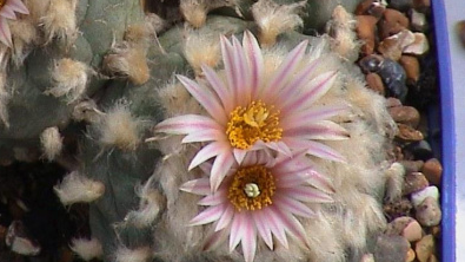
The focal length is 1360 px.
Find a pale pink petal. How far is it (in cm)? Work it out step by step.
Pixel: (318, 131)
Opposite edges: (283, 130), (347, 132)
Size in pixels = sqrt((347 - 283)^2 + (132 - 130)^2) = 64 px
Real size: about 1.0 cm
Depth = focal length * real size / size in pixels = 1360 * 1.0 / 64 = 21.2 cm
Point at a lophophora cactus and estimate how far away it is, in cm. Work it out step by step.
Pixel: (237, 194)
Opposite edges: (58, 187), (385, 179)
Size in pixels = sqrt((385 - 58)^2 + (187 - 179)^2) = 327 px
Real size: about 5.4 cm
Depth = focal length * real size / size in pixels = 1360 * 5.4 / 327 = 22.5 cm
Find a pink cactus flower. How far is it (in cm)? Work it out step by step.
Pixel: (259, 107)
Opposite edges: (158, 124), (344, 105)
Size in pixels = sqrt((344 - 158)^2 + (124 - 105)^2) = 187 px
Real size: about 3.0 cm
Depth = focal length * real size / size in pixels = 1360 * 3.0 / 187 = 21.8 cm
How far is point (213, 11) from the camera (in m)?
0.246
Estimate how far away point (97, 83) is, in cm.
23.9
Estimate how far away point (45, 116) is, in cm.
23.6
